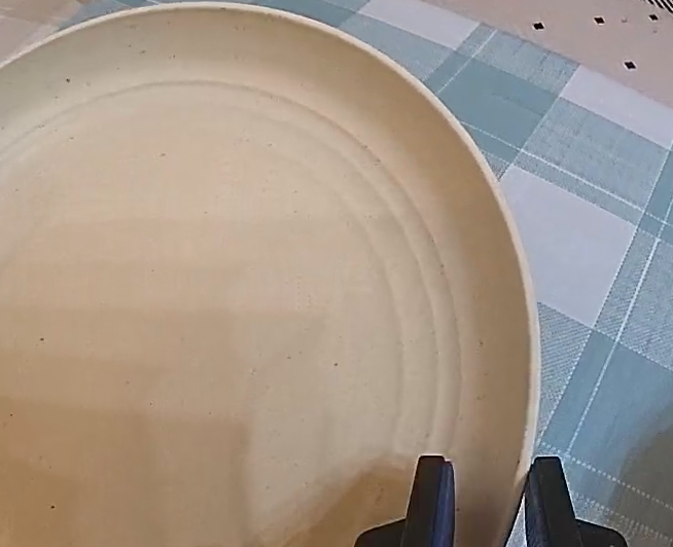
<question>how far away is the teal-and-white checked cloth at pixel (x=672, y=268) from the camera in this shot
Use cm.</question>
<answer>Around 30.6 cm.</answer>
